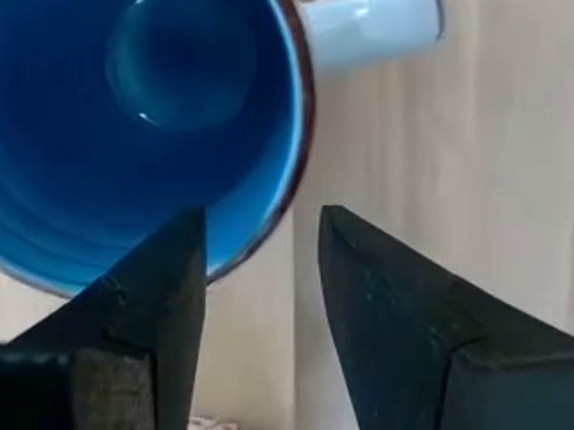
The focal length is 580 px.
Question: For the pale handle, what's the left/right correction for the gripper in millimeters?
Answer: 22 mm to the right or so.

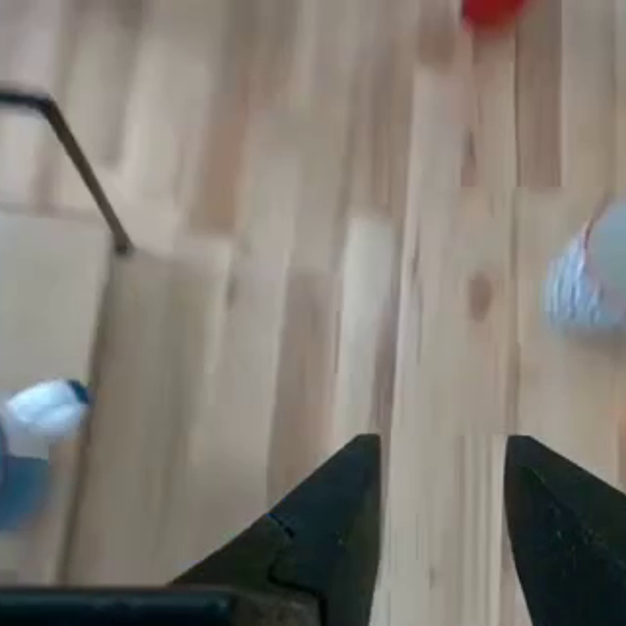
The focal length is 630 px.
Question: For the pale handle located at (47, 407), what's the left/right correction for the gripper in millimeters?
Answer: 186 mm to the left or so.

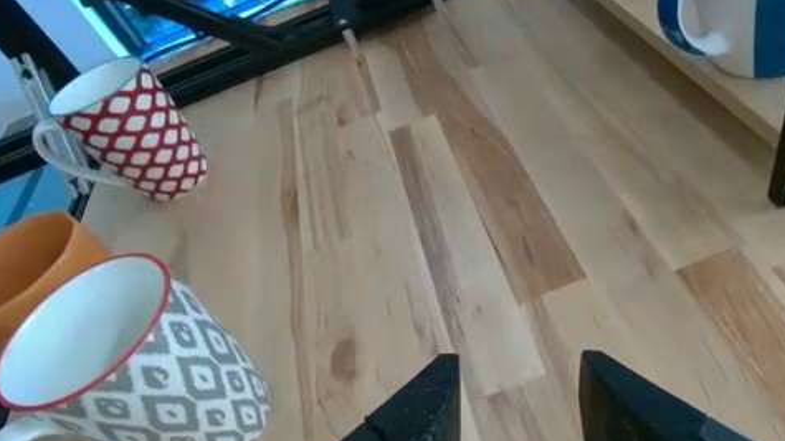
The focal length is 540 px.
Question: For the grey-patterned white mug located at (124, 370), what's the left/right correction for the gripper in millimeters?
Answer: 155 mm to the left or so.

